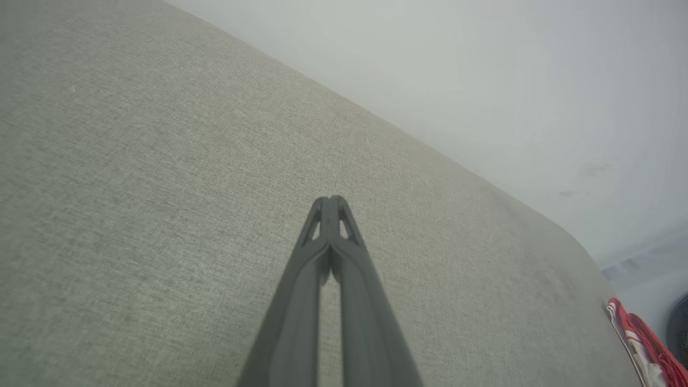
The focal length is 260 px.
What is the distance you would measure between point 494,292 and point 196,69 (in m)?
0.404

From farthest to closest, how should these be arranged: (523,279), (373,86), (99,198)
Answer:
(373,86), (523,279), (99,198)

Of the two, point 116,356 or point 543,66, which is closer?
point 116,356

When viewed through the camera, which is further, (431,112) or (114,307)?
(431,112)

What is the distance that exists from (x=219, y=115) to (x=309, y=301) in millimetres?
234

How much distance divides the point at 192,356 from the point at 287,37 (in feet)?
1.911

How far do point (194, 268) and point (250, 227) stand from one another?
45 mm

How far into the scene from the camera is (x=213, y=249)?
6.73 inches

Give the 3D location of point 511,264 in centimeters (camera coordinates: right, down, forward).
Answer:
(21.6, 10.4, 33.2)

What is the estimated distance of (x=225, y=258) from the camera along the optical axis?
17.1 cm

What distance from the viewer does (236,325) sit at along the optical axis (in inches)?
6.04

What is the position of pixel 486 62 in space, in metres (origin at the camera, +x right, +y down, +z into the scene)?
(0.303, -0.255, 0.550)

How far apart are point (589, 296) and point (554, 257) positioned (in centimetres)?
7.9

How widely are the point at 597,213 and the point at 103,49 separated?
1.187 metres

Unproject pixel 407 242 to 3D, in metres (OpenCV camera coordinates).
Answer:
(0.065, 0.058, 0.263)

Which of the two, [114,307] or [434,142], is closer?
[114,307]

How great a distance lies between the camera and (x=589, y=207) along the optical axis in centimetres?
78.1

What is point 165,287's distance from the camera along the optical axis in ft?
0.483

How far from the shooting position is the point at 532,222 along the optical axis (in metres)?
0.474

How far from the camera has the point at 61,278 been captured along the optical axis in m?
0.127

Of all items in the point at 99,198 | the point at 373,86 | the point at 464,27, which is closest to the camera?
the point at 99,198

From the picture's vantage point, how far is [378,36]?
1.765ft

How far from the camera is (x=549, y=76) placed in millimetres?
556
